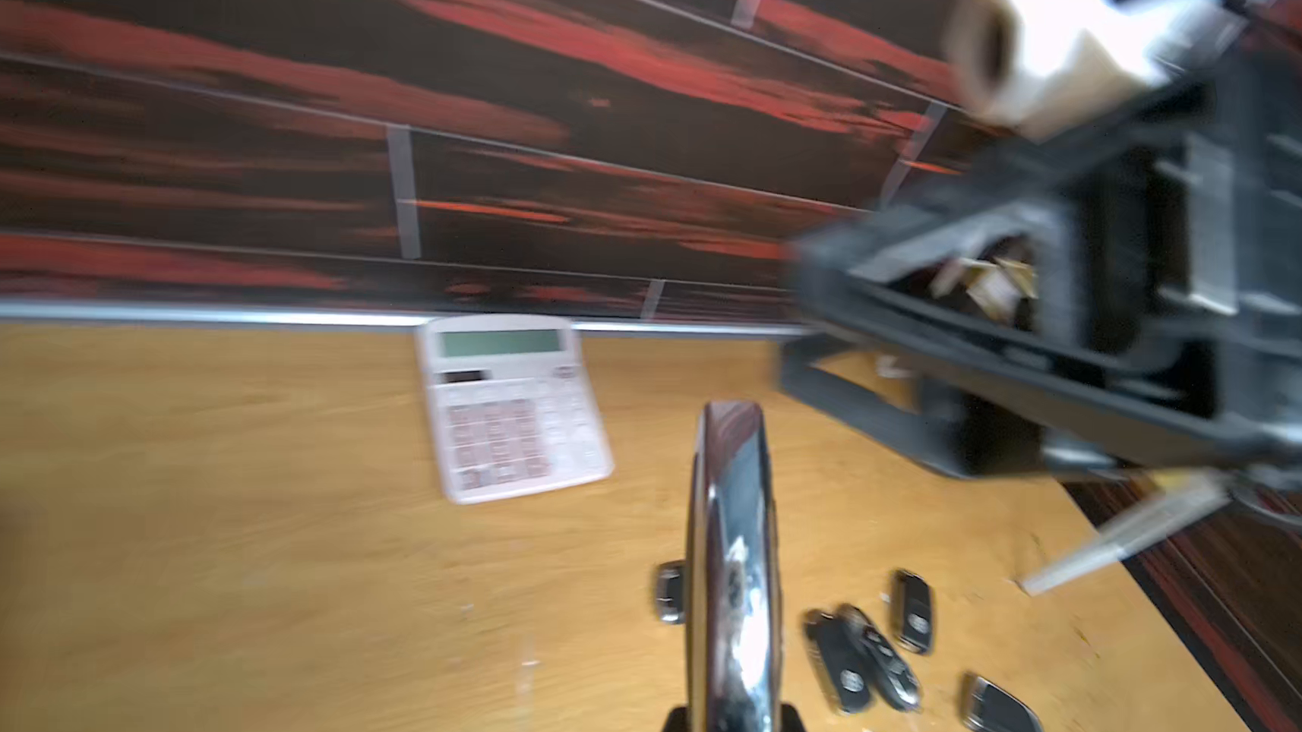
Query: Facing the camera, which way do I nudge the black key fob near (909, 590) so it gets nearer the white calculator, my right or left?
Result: right
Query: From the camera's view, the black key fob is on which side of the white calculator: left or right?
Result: right
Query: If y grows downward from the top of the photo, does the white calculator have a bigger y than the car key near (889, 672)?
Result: no
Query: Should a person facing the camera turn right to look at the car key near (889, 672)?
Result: no
